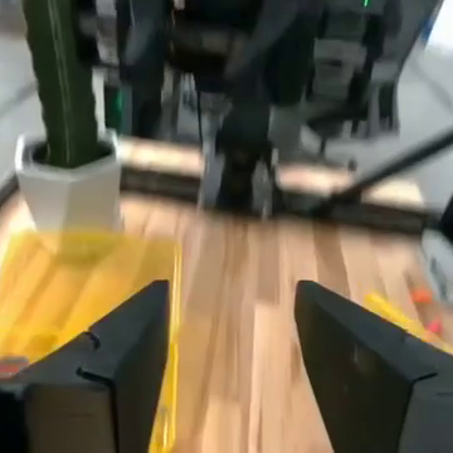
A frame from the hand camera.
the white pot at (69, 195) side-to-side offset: Left: 17.3 cm.
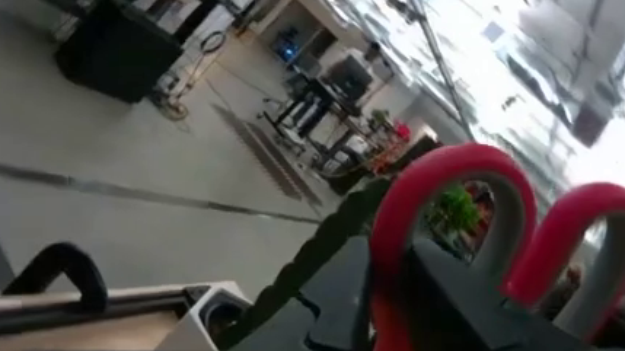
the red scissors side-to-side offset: Right: 3.2 cm.
